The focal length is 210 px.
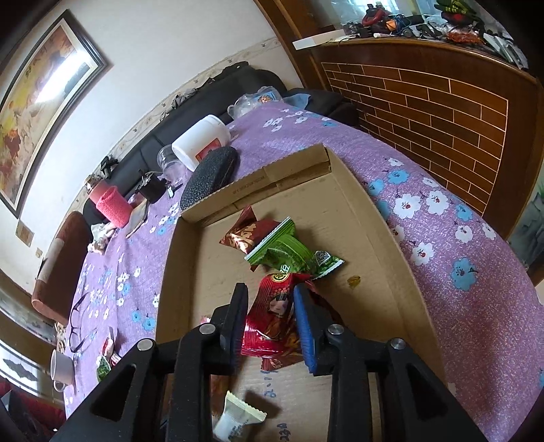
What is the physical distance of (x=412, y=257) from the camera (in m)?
0.136

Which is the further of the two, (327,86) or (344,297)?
(327,86)

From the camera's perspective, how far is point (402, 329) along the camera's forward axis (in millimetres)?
112

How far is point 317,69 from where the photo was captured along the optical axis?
95.3 centimetres

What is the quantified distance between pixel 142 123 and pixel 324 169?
5.299 feet

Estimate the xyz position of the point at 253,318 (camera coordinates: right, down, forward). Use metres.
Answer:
(-0.009, 0.049, 0.116)

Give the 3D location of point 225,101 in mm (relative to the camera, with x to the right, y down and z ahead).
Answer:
(-287, -886, 1157)

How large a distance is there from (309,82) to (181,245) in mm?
1482

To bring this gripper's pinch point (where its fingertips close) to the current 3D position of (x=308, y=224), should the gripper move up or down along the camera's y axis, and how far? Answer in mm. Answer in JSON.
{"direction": "up", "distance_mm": 47}

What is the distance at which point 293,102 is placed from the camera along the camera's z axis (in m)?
0.983

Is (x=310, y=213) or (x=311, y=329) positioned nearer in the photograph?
(x=311, y=329)

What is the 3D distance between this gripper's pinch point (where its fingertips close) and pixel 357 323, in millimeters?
69

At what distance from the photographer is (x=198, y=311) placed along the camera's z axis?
20.4 centimetres

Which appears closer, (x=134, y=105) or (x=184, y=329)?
(x=184, y=329)

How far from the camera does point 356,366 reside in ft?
0.184

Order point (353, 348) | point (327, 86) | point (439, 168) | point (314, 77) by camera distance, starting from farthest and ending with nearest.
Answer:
point (314, 77) > point (327, 86) > point (439, 168) > point (353, 348)

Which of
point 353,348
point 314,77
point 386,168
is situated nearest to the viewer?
point 353,348

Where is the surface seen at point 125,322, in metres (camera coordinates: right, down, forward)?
(-0.225, 0.136, 0.250)

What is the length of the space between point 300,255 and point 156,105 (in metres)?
1.656

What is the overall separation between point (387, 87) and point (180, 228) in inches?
33.50

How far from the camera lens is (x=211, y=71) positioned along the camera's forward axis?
3.764 ft

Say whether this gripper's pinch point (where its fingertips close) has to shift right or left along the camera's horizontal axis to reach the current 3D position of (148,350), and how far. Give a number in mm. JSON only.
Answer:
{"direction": "left", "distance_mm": 48}

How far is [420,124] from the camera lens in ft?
1.762

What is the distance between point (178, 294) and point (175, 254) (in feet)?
0.161

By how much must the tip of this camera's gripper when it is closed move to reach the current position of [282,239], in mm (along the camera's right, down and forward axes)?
(9, -33, 36)

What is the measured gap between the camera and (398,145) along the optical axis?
2.424ft

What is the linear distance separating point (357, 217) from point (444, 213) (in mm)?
84
